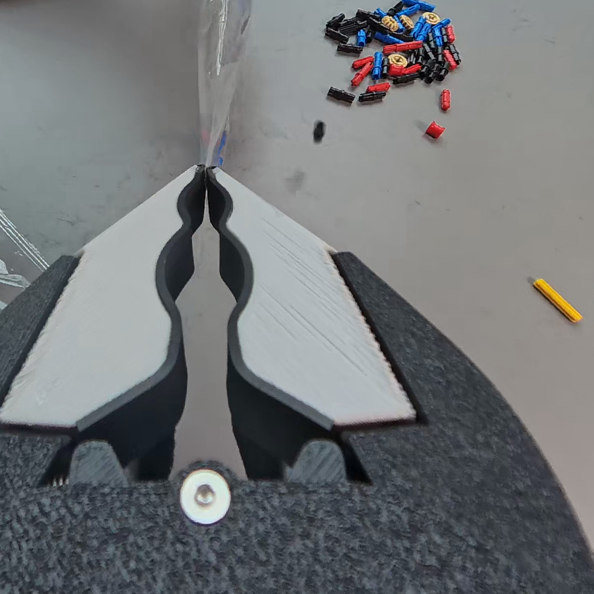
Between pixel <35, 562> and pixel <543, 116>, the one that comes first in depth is pixel <35, 562>.
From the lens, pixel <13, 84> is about 20.1 centimeters away.
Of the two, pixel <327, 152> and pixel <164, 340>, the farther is pixel <327, 152>.
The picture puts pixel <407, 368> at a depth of 8.0 centimeters.
